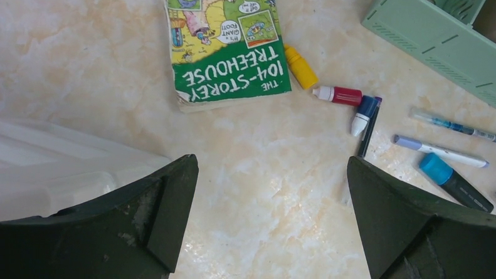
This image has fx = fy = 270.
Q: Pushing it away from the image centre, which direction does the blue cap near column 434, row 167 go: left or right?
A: right
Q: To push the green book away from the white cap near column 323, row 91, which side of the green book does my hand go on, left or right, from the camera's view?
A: right
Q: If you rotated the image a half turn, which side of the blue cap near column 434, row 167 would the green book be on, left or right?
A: right
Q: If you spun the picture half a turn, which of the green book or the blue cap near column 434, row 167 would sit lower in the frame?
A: the green book
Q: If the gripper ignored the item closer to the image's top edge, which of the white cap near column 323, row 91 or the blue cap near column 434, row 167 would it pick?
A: the blue cap
